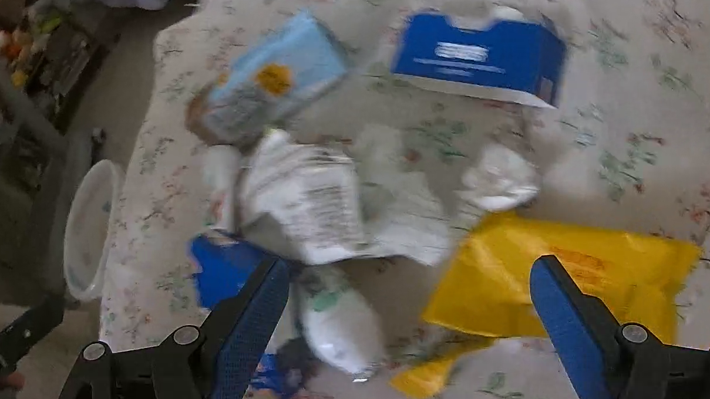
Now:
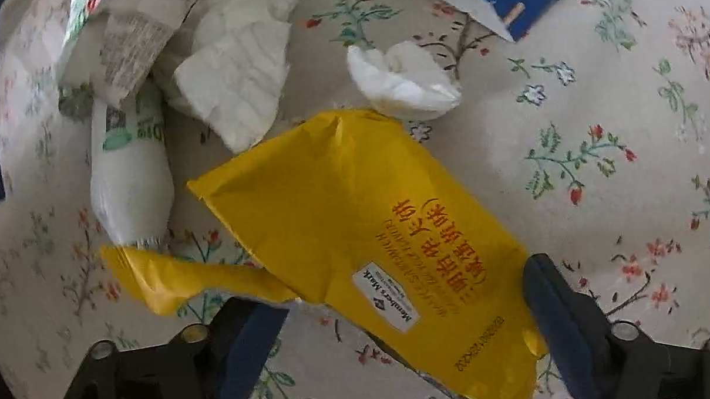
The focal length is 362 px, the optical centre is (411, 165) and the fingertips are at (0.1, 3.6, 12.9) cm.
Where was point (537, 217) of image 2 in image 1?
[625, 214]
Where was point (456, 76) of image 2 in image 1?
[531, 151]
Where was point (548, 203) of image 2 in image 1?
[626, 202]
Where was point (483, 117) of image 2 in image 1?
[561, 170]
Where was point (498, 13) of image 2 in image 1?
[537, 94]
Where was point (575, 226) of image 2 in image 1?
[649, 206]
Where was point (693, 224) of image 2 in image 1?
out of view
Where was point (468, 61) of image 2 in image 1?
[534, 137]
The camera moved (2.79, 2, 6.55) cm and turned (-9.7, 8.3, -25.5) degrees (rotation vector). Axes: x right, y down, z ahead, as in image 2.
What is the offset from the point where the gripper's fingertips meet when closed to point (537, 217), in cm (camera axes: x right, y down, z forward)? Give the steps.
Same point in image 1: (625, 214)
Lens distortion: too large to triangulate
Depth ≈ 13.6 cm
Right of the camera ≈ 5.0 cm
Down from the camera ≈ 2.1 cm
From the fingertips = (right, down, depth) − fingertips = (5.0, 2.1, 13.6) − (0.1, 3.6, 12.9) = (4.9, -1.5, 0.7) cm
Would closing now pinch that exact spot? maybe
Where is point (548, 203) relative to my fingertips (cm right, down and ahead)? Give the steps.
Same point in image 1: (626, 202)
Lens distortion: too large to triangulate
Depth ≈ 13.8 cm
Right of the camera ≈ 5.5 cm
Down from the camera ≈ 1.5 cm
From the fingertips = (right, down, depth) − fingertips = (5.5, 1.5, 13.8) − (0.1, 3.6, 12.9) = (5.4, -2.1, 0.9) cm
Would closing now pinch that exact spot? no
